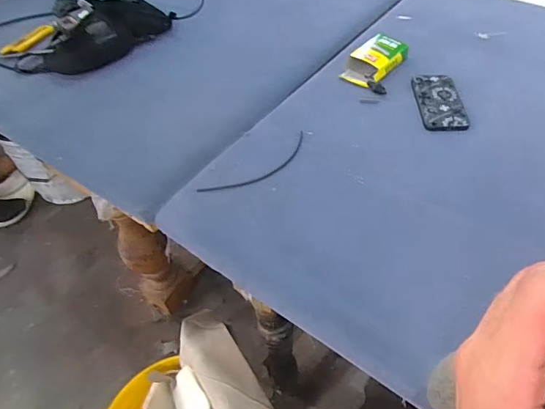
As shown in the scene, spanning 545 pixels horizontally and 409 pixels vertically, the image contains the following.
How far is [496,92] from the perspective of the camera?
0.795 m

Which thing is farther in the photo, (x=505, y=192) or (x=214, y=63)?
(x=214, y=63)

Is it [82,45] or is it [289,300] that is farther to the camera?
[82,45]

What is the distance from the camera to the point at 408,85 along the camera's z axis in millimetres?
837

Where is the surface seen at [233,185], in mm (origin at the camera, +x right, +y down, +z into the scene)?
(-64, -32, 724)

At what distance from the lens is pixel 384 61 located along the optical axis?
86.6 centimetres

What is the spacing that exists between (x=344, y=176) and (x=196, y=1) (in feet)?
2.218

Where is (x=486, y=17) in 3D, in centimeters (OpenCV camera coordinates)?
(51.0, -44.5, 99.7)

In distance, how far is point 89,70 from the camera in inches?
35.57

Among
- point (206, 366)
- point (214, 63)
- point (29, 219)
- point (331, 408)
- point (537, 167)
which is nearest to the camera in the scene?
point (537, 167)

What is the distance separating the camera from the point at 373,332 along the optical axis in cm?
55.5

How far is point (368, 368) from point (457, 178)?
317mm

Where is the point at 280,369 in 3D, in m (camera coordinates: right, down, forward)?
(0.022, 0.398, 1.045)

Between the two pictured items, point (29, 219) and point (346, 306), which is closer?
point (346, 306)

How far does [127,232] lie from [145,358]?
42.3 centimetres

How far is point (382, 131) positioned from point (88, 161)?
0.506 m

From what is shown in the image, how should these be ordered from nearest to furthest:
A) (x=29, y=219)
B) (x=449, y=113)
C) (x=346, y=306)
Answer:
1. (x=346, y=306)
2. (x=449, y=113)
3. (x=29, y=219)

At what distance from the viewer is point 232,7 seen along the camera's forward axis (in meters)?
1.083

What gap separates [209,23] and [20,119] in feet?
1.566

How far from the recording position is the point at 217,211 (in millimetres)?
686

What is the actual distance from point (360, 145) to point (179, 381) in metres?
0.608

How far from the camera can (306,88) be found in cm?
87.7

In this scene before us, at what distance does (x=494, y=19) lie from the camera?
3.227ft
